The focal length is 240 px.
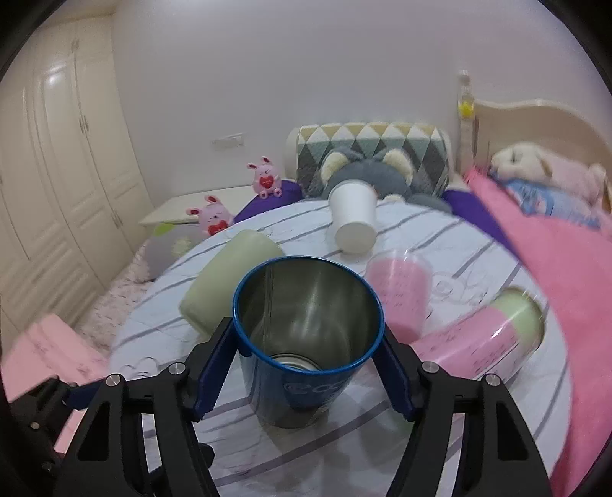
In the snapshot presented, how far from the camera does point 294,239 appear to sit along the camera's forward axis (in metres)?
0.34

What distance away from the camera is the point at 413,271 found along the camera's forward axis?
0.17 metres

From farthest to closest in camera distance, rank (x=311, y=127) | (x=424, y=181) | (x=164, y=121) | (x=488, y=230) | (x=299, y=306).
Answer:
(x=164, y=121) > (x=311, y=127) > (x=424, y=181) > (x=488, y=230) > (x=299, y=306)

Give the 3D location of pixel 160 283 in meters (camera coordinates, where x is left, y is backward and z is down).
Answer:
(0.208, -0.302, 0.031)

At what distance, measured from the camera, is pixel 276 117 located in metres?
1.03

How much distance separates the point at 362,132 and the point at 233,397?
1.02 metres

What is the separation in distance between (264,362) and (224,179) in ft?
4.83

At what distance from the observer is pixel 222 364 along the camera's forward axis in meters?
0.09

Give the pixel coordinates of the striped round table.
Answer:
(487, 439)

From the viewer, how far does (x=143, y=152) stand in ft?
4.46

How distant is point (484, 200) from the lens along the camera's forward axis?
0.67 meters

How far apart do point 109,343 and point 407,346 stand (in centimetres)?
113.7

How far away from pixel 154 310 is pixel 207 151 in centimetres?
130.0

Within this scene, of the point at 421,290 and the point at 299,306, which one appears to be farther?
the point at 421,290

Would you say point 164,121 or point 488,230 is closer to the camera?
point 488,230

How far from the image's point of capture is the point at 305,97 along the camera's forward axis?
0.92 metres

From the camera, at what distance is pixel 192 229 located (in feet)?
3.39

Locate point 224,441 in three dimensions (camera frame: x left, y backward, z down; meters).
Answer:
(0.059, -0.133, 0.135)
